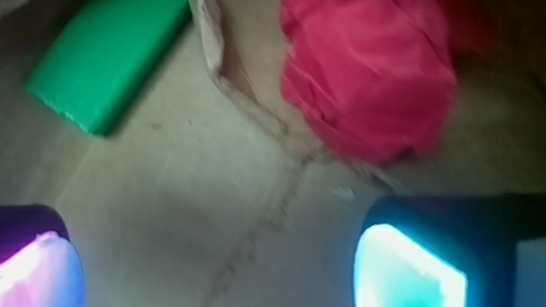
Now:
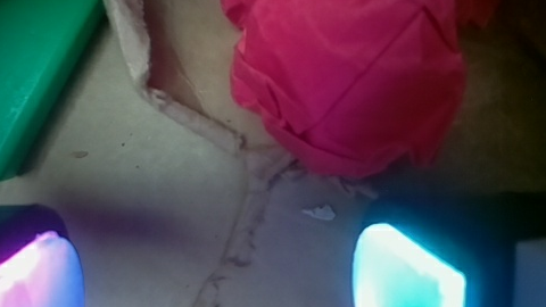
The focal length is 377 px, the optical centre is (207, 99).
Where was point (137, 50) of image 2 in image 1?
[214, 47]
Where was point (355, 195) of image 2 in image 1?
[372, 182]
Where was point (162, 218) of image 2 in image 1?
[214, 182]
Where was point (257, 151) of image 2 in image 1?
[295, 136]
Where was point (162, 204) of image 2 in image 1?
[215, 171]
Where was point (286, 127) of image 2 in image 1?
[320, 116]
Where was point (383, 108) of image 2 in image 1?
[393, 104]
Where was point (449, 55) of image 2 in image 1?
[443, 68]
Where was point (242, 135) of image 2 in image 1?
[285, 123]
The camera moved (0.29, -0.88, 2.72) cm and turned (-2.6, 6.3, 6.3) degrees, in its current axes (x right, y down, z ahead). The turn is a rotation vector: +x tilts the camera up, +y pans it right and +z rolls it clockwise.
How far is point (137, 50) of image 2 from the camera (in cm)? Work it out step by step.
Same point in image 1: (214, 47)
Lens distortion: small
With the camera's turn undone = (214, 47) rotated by (2.6, -6.3, -6.3) degrees = (166, 31)
Parallax in x = 166 - 137 = 29 px
Pixels from centre = 166 - 207 = -41 px
Depth = (focal length · move right - pixels from centre · move ahead) / parallax = (377 · 0.29 - (-41) · 2.72) / 29 = (109.33 - (-111.52)) / 29 = 220.85 / 29 = 7.6 cm
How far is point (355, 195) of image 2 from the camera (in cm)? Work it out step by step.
Same point in image 1: (372, 182)
Lens distortion: small
With the camera's turn undone = (372, 182) rotated by (2.6, -6.3, -6.3) degrees = (330, 146)
Parallax in y = 146 - 195 = -49 px
Pixels from centre = 146 - 99 = 47 px
Depth = (focal length · move down - pixels from centre · move ahead) / parallax = (377 · (-0.88) - 47 · 2.72) / (-49) = (-331.76 - 127.84) / (-49) = -459.6 / (-49) = 9.4 cm
